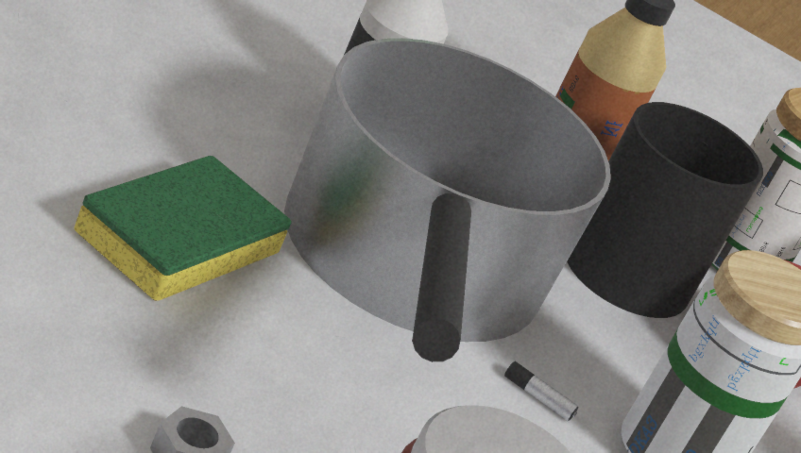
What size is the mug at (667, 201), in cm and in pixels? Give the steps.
Actual size ≈ 13.5 cm
Edges: (612, 304), (712, 118)
Size in pixels = sqrt((712 - 612)^2 + (304 - 118)^2) = 211 px
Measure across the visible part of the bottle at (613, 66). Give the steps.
Actual size ≈ 5.7 cm
Edges: (579, 48), (656, 88)
Size in pixels = sqrt((656 - 579)^2 + (88 - 48)^2) = 87 px
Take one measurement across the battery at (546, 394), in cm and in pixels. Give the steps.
Actual size ≈ 4.6 cm
Edges: (508, 367), (575, 415)
Size in pixels = sqrt((575 - 508)^2 + (415 - 367)^2) = 82 px
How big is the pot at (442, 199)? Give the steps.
Actual size ≈ 16.2 cm
Edges: (314, 126), (562, 267)
Size in pixels = sqrt((562 - 314)^2 + (267 - 126)^2) = 285 px
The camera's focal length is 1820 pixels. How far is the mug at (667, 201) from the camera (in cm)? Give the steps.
Depth = focal length * actual size / size in pixels = 1820 * 13.5 / 211 = 116.4 cm
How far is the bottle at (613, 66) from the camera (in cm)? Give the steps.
Depth = focal length * actual size / size in pixels = 1820 * 5.7 / 87 = 119.2 cm
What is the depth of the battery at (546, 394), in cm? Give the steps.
Depth = focal length * actual size / size in pixels = 1820 * 4.6 / 82 = 102.1 cm
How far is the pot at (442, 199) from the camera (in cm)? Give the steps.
Depth = focal length * actual size / size in pixels = 1820 * 16.2 / 285 = 103.5 cm
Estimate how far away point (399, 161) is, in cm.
97.4
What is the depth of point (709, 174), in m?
1.155
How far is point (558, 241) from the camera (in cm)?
101.2
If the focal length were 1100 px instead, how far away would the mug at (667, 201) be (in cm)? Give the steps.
Depth = focal length * actual size / size in pixels = 1100 * 13.5 / 211 = 70.4 cm
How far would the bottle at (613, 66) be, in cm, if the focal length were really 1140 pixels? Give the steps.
Depth = focal length * actual size / size in pixels = 1140 * 5.7 / 87 = 74.7 cm
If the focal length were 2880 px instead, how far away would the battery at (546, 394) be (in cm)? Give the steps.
Depth = focal length * actual size / size in pixels = 2880 * 4.6 / 82 = 161.6 cm
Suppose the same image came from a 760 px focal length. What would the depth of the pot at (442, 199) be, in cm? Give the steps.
Depth = focal length * actual size / size in pixels = 760 * 16.2 / 285 = 43.2 cm
